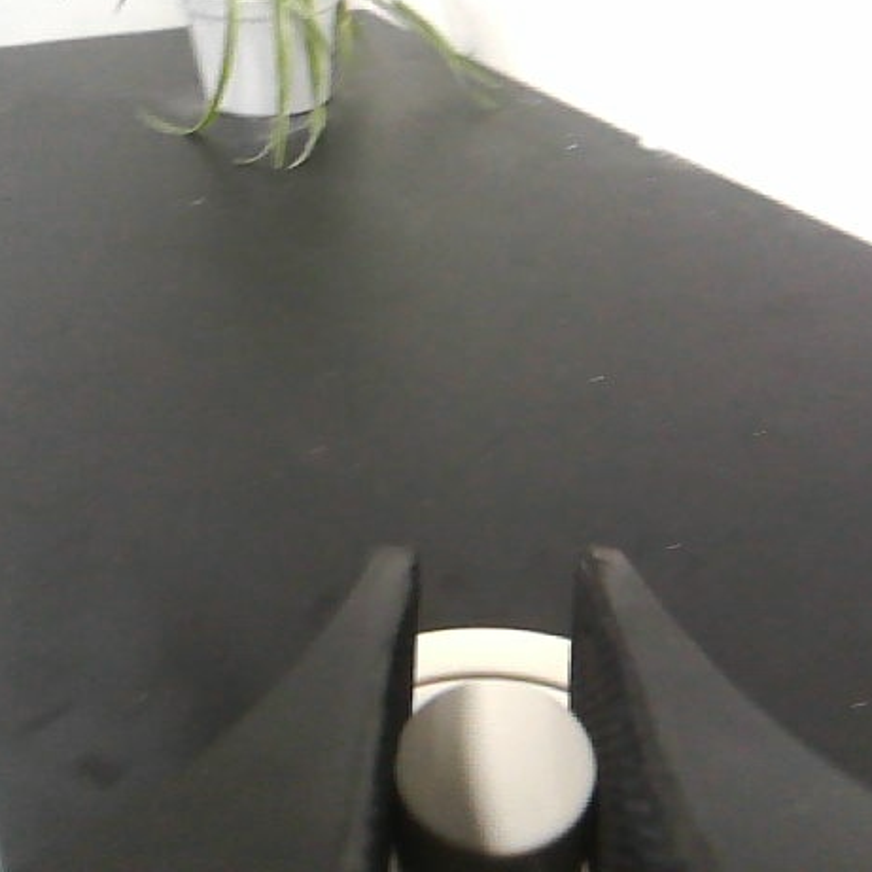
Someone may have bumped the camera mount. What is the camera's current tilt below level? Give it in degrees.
37
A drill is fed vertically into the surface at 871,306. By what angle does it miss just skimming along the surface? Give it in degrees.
90
